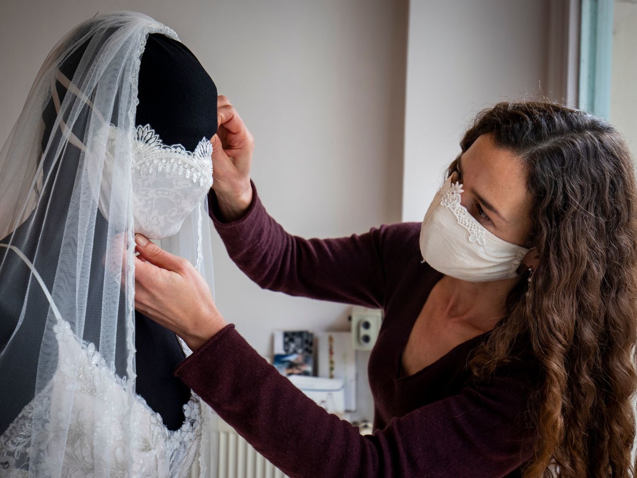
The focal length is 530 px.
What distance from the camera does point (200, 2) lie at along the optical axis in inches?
86.8

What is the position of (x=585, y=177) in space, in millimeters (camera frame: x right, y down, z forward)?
(498, -115, 997)

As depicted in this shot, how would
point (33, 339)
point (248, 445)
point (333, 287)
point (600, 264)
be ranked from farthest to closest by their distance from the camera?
point (248, 445) > point (333, 287) > point (600, 264) > point (33, 339)

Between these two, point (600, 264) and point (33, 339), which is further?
point (600, 264)

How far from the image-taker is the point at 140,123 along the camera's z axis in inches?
30.2

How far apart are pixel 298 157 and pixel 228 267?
0.55 metres

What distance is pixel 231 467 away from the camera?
6.65 ft

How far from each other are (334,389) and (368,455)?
1.19m

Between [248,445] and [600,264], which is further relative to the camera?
[248,445]

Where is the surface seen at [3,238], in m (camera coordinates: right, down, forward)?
(-0.46, 0.00, 0.77)

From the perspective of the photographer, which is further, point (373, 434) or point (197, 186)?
point (373, 434)

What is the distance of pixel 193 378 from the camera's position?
33.7 inches

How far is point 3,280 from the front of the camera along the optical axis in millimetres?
710

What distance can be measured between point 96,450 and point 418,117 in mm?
1623

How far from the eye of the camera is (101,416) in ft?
2.42

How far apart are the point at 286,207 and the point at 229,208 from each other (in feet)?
3.32

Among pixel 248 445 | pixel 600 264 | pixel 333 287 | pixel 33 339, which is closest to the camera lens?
pixel 33 339

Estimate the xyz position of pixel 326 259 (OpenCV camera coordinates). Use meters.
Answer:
(0.02, 0.05, 1.37)

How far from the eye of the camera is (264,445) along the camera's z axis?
89cm

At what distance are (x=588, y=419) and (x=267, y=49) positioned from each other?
1782 mm

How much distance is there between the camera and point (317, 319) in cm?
223

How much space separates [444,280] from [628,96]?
0.88m

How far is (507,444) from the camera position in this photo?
0.96 m
